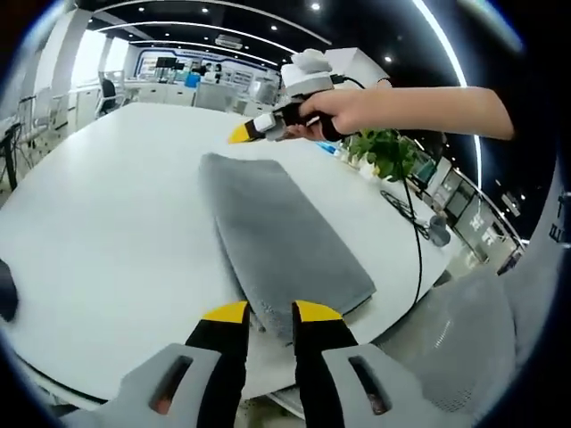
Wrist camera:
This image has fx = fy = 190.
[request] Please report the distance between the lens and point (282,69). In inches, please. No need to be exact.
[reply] 9 in
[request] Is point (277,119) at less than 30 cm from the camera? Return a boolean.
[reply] True
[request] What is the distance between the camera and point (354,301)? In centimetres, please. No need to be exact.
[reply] 19 cm
